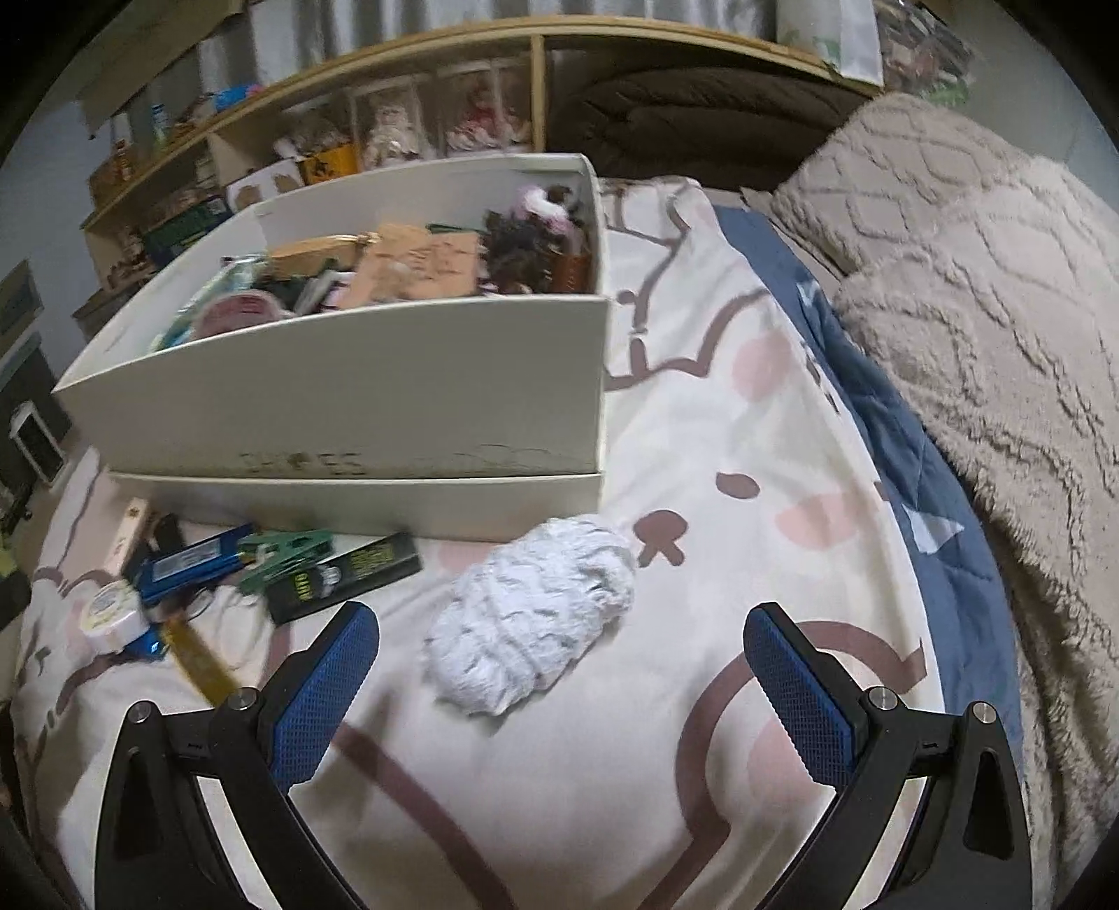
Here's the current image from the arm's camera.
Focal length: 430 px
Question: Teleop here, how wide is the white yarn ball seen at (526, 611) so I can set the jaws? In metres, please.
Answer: Roughly 0.04m

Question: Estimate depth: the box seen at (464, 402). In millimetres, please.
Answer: Roughly 130mm

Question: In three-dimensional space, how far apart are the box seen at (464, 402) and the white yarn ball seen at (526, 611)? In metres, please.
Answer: Roughly 0.07m

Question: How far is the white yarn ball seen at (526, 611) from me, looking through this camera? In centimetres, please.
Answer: Roughly 13cm

